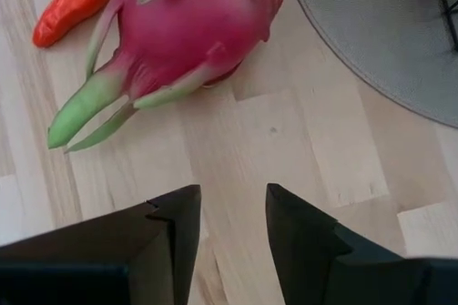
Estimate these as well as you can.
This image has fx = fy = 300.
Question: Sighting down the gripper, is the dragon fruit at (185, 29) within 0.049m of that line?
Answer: no

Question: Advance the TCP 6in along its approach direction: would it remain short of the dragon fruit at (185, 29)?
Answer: no

